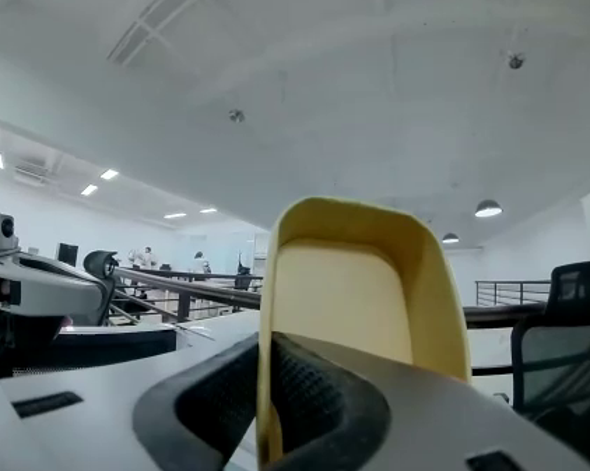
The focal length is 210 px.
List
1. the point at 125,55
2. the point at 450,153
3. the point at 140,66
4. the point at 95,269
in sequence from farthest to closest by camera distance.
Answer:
the point at 450,153
the point at 140,66
the point at 125,55
the point at 95,269

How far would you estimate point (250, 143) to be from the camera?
11.098 feet

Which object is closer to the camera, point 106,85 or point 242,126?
point 106,85

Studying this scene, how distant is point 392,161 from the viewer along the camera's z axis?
3846 millimetres

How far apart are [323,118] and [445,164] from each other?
2.718 metres

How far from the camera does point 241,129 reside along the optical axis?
304.2cm

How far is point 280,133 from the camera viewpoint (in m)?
3.197

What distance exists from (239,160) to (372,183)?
297.2 centimetres

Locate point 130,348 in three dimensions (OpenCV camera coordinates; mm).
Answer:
(-264, 190, 263)

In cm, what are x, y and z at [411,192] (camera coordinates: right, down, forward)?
(284.1, -102.6, 477.3)

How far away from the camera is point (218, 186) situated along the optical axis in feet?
10.306

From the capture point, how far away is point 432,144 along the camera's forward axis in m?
3.293

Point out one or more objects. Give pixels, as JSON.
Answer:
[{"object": "container", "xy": [354, 290]}]

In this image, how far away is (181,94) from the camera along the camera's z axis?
2263mm

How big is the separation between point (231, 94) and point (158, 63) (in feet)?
3.344

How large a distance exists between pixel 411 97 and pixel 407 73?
16.01 inches

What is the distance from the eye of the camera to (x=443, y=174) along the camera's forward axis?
3.994 m

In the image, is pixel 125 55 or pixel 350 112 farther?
pixel 350 112
